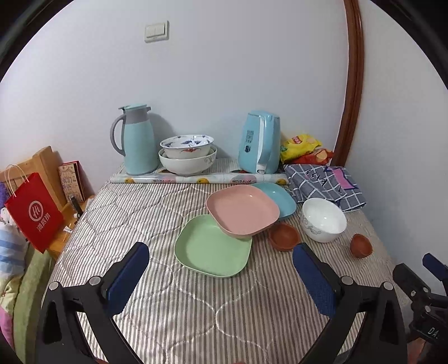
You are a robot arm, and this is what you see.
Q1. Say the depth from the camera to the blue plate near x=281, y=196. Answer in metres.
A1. around 0.460 metres

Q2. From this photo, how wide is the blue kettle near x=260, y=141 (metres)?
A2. around 0.132 metres

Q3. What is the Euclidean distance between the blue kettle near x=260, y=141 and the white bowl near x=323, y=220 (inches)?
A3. around 11.2 inches

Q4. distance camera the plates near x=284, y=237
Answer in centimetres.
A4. around 35.2 centimetres

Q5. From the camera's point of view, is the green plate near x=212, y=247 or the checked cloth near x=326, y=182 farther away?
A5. the checked cloth

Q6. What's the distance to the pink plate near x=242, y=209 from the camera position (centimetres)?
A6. around 38.7 centimetres

